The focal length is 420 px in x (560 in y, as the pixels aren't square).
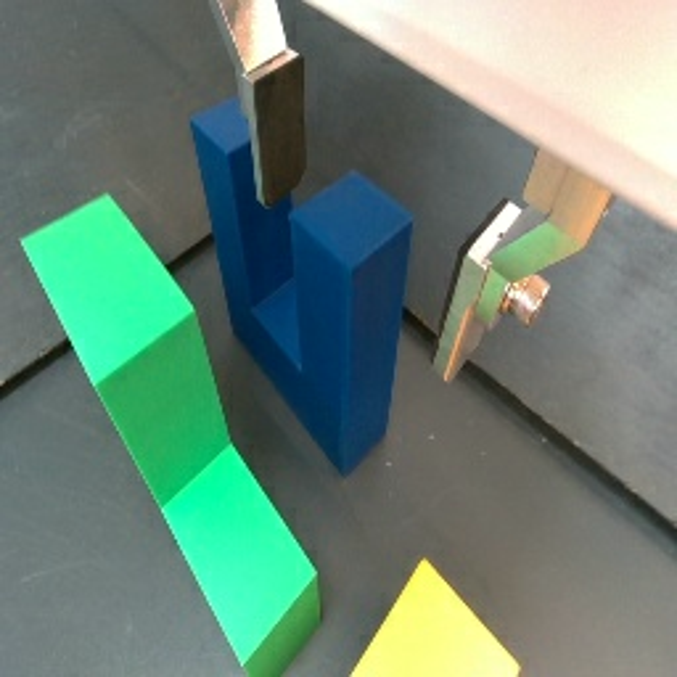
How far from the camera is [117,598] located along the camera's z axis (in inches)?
6.78

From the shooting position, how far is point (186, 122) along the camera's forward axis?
0.28m

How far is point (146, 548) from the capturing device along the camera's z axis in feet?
0.60

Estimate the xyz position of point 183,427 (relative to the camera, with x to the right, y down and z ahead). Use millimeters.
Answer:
(-48, 21, 135)

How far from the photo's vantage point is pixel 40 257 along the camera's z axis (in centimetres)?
12.9

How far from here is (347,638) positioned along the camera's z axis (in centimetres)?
16.5

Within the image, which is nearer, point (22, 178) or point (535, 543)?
point (535, 543)

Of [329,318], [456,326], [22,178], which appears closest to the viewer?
[456,326]

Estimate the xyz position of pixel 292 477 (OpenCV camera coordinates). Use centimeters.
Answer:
(-1.9, 4.9, 20.1)

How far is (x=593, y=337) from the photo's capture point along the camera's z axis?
19.7 centimetres

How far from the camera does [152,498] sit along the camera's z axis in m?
0.20

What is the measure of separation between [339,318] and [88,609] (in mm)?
140

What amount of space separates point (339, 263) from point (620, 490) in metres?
0.16

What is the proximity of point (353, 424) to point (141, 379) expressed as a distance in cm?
9.1

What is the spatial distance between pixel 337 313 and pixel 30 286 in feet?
0.62

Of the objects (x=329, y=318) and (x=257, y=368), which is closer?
(x=329, y=318)

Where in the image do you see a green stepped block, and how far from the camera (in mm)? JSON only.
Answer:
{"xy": [173, 424], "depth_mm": 131}

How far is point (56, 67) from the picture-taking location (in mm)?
235
